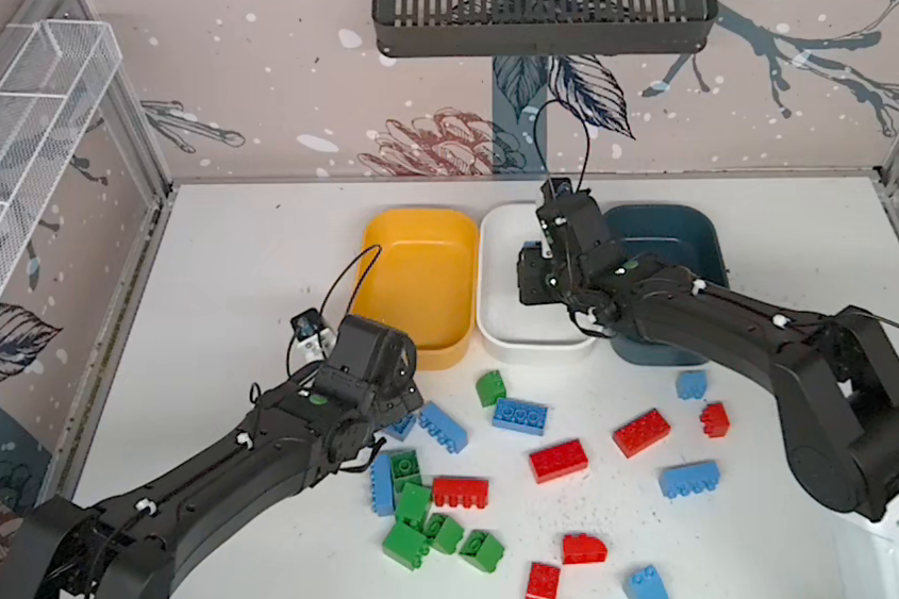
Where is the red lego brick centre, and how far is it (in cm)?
(714, 416), 94.0 cm
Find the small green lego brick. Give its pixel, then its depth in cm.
(490, 386), 97.4 cm
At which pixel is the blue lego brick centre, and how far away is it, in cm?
(511, 414), 94.9 cm
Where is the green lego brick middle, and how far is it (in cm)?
(444, 533), 85.2 cm
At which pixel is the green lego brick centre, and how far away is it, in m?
(413, 501), 0.877 m
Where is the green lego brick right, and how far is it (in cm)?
(480, 548), 83.9 cm
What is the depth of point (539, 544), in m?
0.868
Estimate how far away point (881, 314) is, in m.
1.085
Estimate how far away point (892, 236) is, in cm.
115.9
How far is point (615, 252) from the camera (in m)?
0.796
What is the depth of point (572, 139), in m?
1.223
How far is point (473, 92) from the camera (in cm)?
115.2
